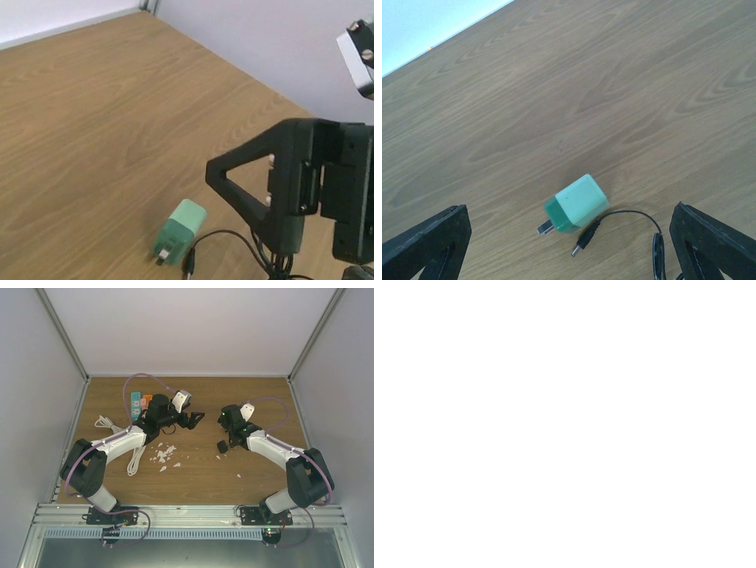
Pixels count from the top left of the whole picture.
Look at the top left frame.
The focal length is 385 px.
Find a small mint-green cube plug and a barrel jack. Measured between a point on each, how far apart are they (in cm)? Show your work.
Small mint-green cube plug: pixel (179, 228), depth ~ 31.8 cm
Barrel jack: pixel (188, 271), depth ~ 33.3 cm
Offset across the image ~ 4.1 cm
Depth offset = 33.3 - 31.8 = 1.5 cm
Total distance = sqrt(offset across the image**2 + depth offset**2) = sqrt(4.1**2 + 1.5**2) = 4.4 cm
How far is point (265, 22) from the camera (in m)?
0.624
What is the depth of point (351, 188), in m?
0.174
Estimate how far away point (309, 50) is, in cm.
59.8
